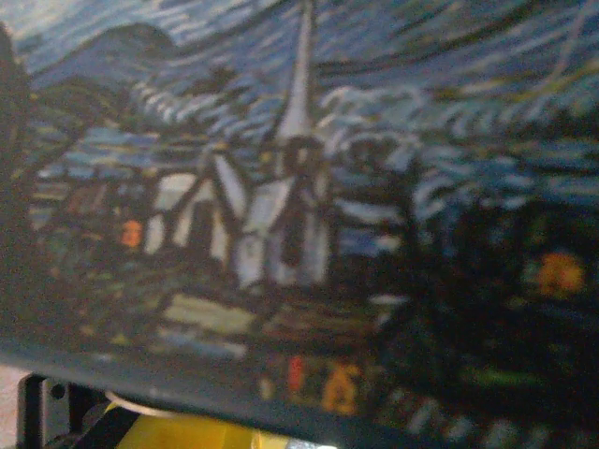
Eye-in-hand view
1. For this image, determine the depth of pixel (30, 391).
It's about 4.6 inches away.
